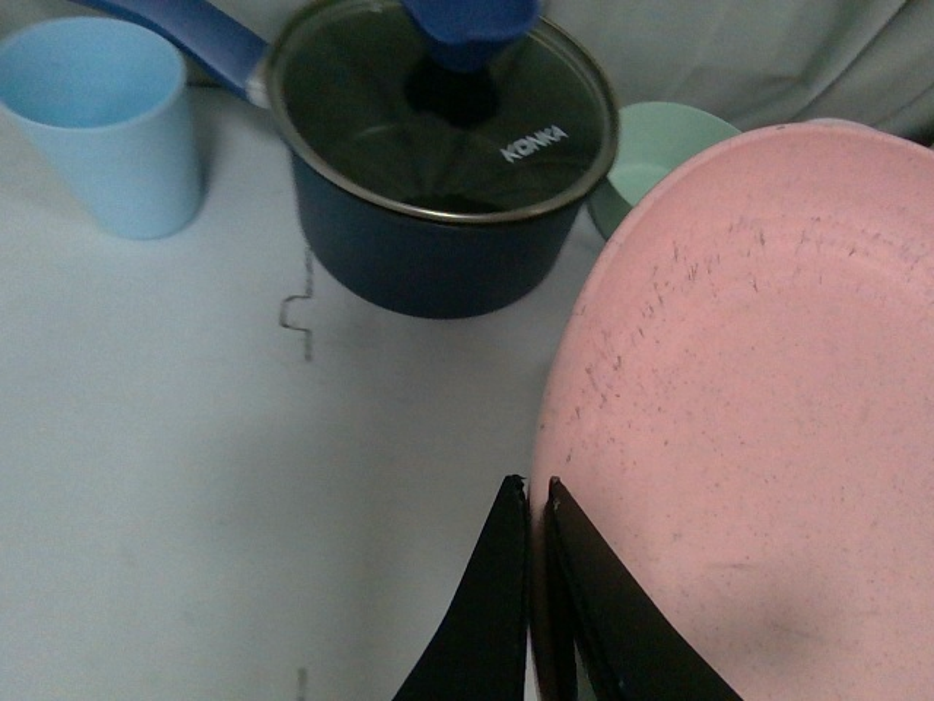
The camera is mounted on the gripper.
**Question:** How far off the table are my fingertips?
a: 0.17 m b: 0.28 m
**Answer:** a: 0.17 m

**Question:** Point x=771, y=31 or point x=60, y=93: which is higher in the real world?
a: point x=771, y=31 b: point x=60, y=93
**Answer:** a: point x=771, y=31

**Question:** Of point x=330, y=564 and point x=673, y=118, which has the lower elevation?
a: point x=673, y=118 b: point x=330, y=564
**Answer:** b: point x=330, y=564

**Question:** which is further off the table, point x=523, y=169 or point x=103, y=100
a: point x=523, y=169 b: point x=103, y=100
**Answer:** a: point x=523, y=169

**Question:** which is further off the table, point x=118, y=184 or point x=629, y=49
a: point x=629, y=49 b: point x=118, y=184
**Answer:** a: point x=629, y=49

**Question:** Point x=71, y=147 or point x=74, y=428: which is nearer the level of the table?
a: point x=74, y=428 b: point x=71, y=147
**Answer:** a: point x=74, y=428

